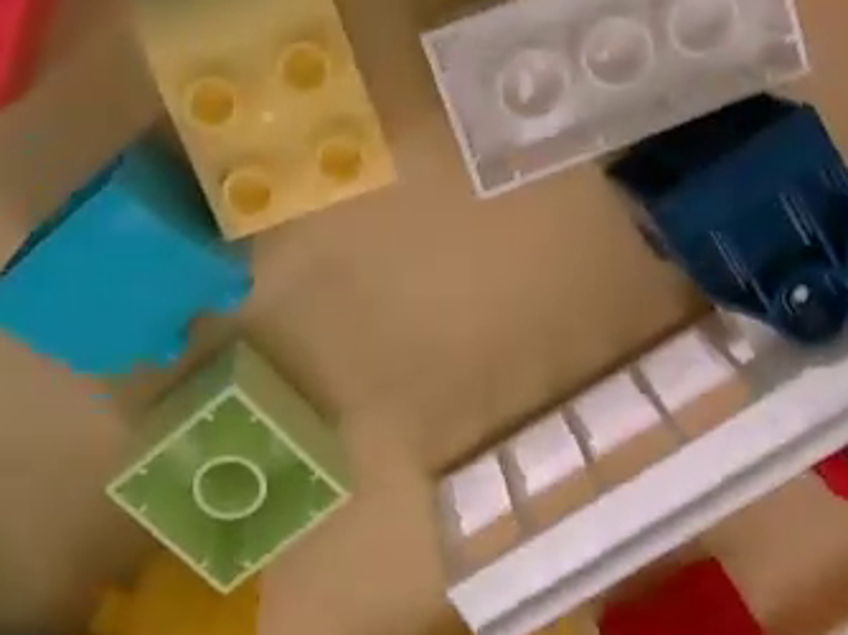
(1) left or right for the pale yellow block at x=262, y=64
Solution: left
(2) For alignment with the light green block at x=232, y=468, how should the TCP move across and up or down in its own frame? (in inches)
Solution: left: 1.4, down: 2.2
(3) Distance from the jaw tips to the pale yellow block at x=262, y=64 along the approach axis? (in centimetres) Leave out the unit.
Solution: 9.1
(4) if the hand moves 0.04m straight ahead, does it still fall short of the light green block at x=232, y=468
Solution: yep
